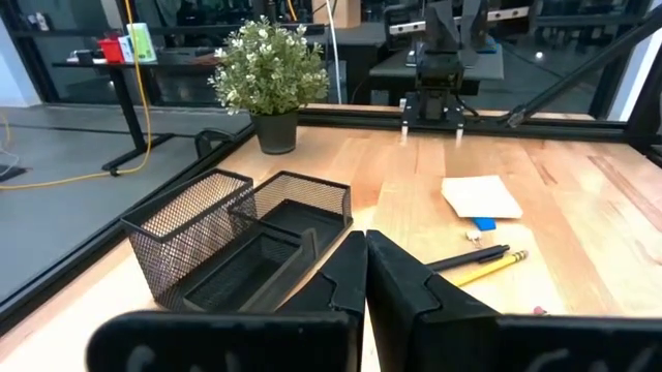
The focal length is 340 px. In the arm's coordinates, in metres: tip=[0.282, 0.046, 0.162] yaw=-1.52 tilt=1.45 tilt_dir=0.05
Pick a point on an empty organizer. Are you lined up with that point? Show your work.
Empty organizer: at (237, 240)
Where the gripper would land if it went straight down: below the picture
Gap right in the picture: about -0.112 m
Gap up in the picture: about 0.192 m
Picture right, in the arm's axes = (cos(yaw), sin(yaw)) = (cos(-1.52), sin(-1.52)) = (0.051, -0.999)
Picture up, in the arm's axes = (-sin(yaw), cos(yaw)) = (0.999, 0.051)
Move = gap right * picture right + gap up * picture up = -0.112 * (0.051, -0.999) + 0.192 * (0.999, 0.051) = (0.186, 0.122) m
Goal = tip + move = (0.282, 0.046) + (0.186, 0.122) = (0.468, 0.168) m
Length of the move = sqrt(0.186^2 + 0.122^2) = 0.222 m
Lined up (within 0.02 m)? 0.222 >= 0.02, so no
